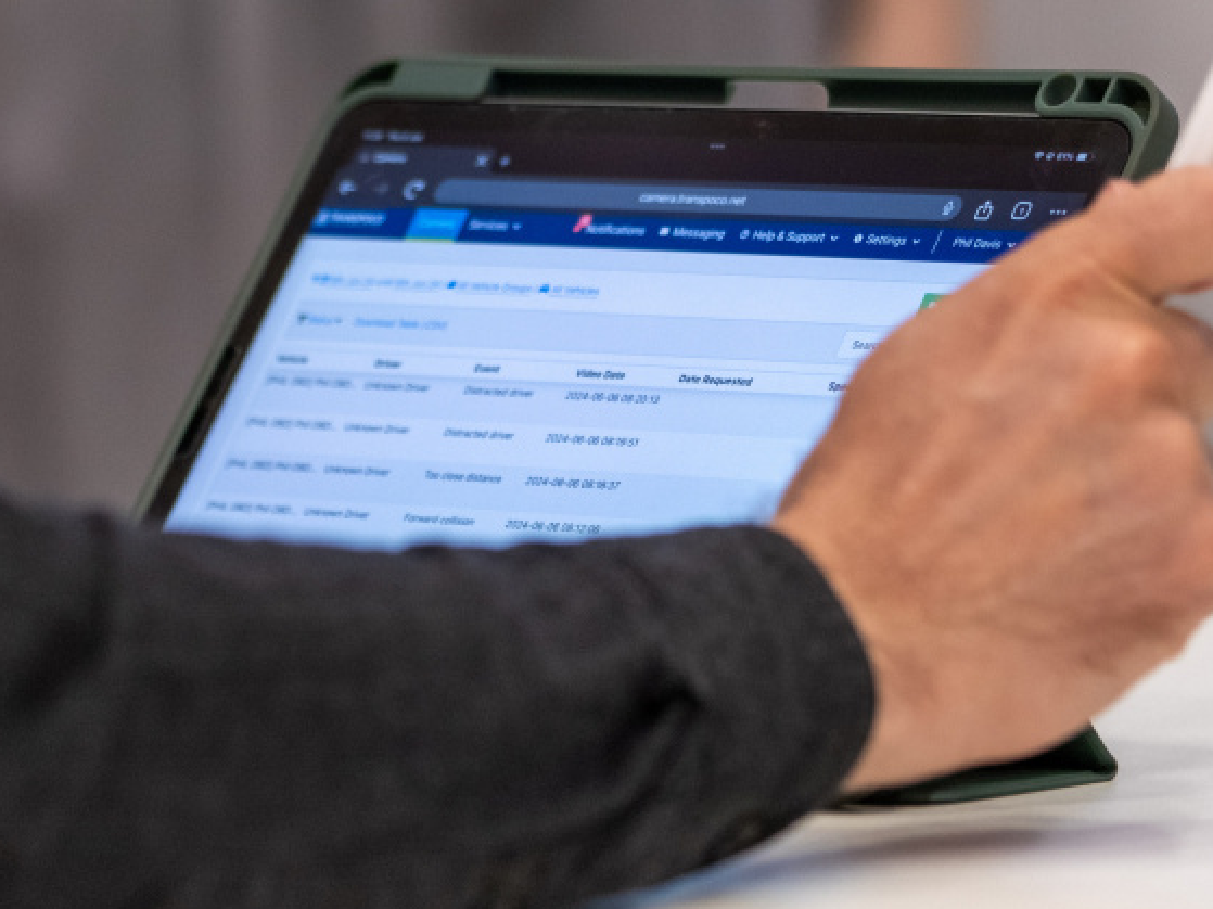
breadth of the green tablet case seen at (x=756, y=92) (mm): 254
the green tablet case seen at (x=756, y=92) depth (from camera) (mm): 880
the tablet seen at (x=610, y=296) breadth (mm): 259
